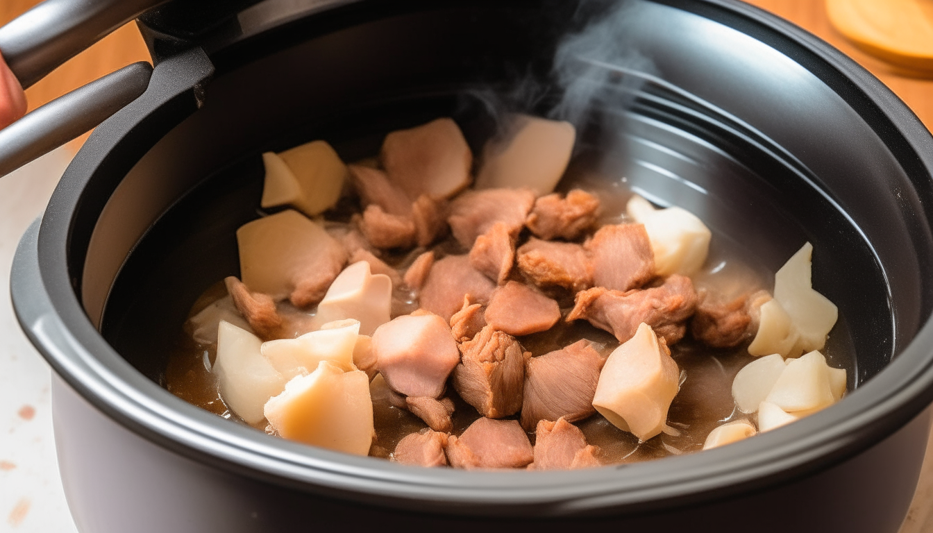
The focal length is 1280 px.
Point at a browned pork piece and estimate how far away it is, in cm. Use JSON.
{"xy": [639, 309], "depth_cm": 39.4}
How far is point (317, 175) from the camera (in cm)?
44.7
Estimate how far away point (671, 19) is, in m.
0.450
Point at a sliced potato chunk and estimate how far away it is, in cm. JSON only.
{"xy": [638, 384], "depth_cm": 36.2}
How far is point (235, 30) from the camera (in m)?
0.419
